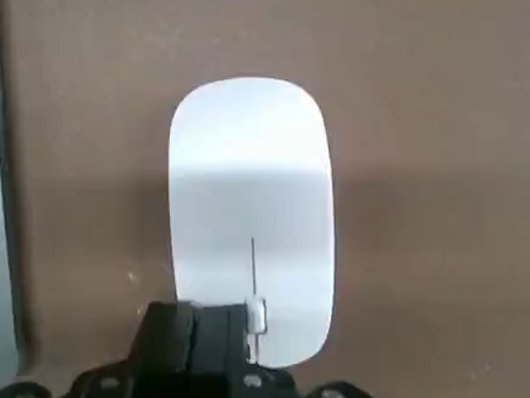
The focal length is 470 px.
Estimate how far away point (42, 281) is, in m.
0.189
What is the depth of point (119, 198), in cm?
18.5
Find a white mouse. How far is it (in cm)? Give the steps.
Pixel: (252, 211)
Opposite edges: (171, 225), (332, 220)
Size in pixels = √((332 - 171)² + (225 - 220)²) = 161 px
Physical size ≈ 5.8 cm
Depth = focal length × physical size / size in pixels = 470 × 5.8 / 161 = 16.9 cm
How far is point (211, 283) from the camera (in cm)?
17.4
